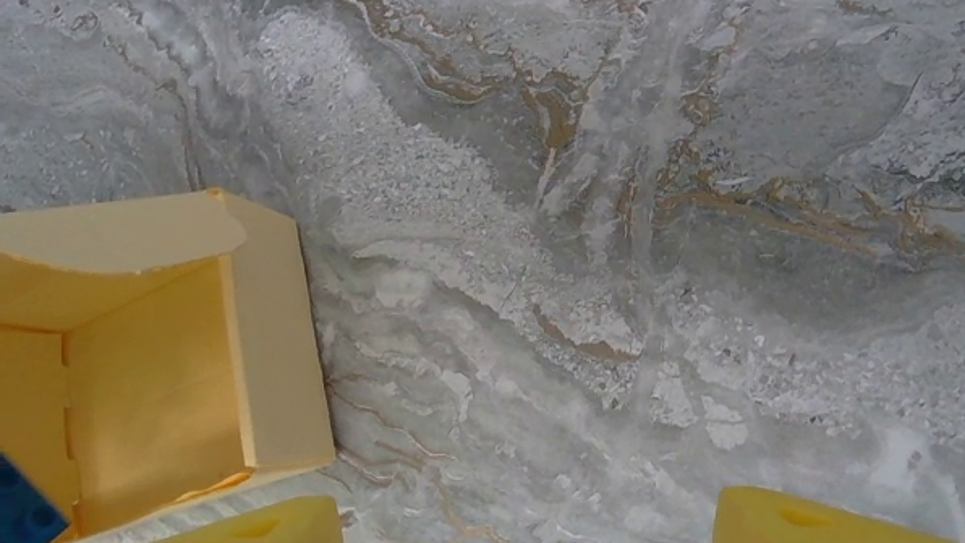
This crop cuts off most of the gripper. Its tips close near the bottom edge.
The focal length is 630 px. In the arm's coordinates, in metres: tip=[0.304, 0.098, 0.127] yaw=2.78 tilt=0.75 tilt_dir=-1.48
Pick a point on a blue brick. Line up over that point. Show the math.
Blue brick: at (29, 522)
Going straight down, the gripper lands at: (663, 466)
Offset right in the picture ≈ -0.175 m
Offset up in the picture ≈ -0.013 m
Picture right, in the arm's axes = (cos(yaw), sin(yaw)) = (cos(2.78), sin(2.78)) = (-0.935, 0.354)
Picture up, in the arm's axes = (-sin(yaw), cos(yaw)) = (-0.354, -0.935)
Move = offset right · picture right + offset up · picture up = -0.175 · (-0.935, 0.354) + (-0.013) · (-0.354, -0.935) = (0.168, -0.050) m
Goal = tip + move = (0.304, 0.098) + (0.168, -0.050) = (0.472, 0.048) m
Distance to move = √(0.168² + (-0.050)²) = 0.175 m
Lined up to begin with (within 0.02 m)? 0.175 ≥ 0.02, so no
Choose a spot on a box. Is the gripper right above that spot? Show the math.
Box: at (164, 381)
Going straight down, the gripper lands at: (663, 466)
Offset right in the picture ≈ -0.216 m
Offset up in the picture ≈ 0.035 m
Picture right, in the arm's axes = (cos(yaw), sin(yaw)) = (cos(2.78), sin(2.78)) = (-0.935, 0.354)
Picture up, in the arm's axes = (-sin(yaw), cos(yaw)) = (-0.354, -0.935)
Move = offset right · picture right + offset up · picture up = -0.216 · (-0.935, 0.354) + 0.035 · (-0.354, -0.935) = (0.190, -0.109) m
Goal = tip + move = (0.304, 0.098) + (0.190, -0.109) = (0.494, -0.011) m
Distance to move = √(0.190² + (-0.109)²) = 0.219 m
Lined up (within 0.02 m)? 0.219 ≥ 0.02, so no
